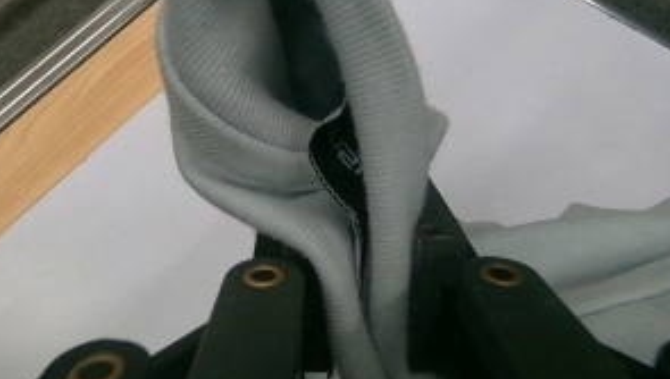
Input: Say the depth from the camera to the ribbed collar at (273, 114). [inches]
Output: About 3.2 inches.
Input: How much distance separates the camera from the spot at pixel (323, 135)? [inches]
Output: 3.2 inches from the camera.
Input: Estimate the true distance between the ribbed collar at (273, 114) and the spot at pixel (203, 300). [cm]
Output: 30.7 centimeters
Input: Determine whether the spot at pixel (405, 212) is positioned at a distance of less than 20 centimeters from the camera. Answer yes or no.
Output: Yes
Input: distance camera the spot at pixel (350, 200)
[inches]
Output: It's about 3.2 inches away.
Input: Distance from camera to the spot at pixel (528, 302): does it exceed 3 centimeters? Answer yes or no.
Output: Yes
